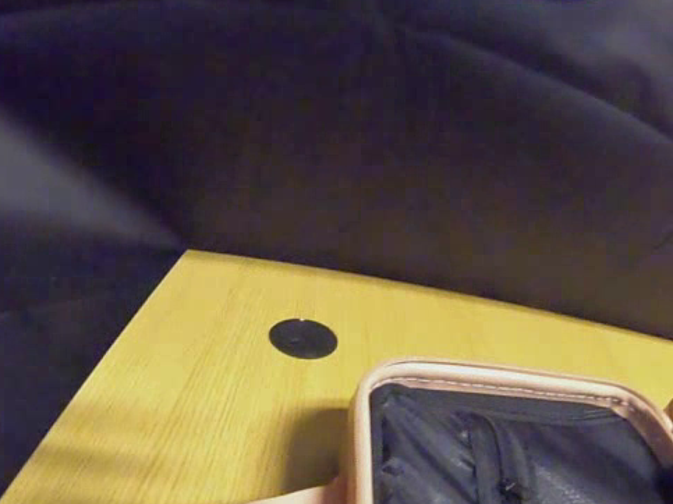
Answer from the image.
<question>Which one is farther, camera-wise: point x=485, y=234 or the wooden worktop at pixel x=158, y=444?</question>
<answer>Point x=485, y=234 is farther.</answer>
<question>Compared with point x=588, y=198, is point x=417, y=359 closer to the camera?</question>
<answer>Yes.</answer>
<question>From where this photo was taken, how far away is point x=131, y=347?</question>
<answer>Roughly 29.4 centimetres from the viewpoint.</answer>
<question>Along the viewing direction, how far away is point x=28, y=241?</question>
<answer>Estimated at 32.2 centimetres.</answer>
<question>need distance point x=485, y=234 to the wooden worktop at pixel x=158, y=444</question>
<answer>approx 33.6 centimetres</answer>
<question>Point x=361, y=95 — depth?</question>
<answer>Point x=361, y=95 sits about 31.4 centimetres away.</answer>
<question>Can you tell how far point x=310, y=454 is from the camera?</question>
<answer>It's about 24.2 centimetres away.</answer>
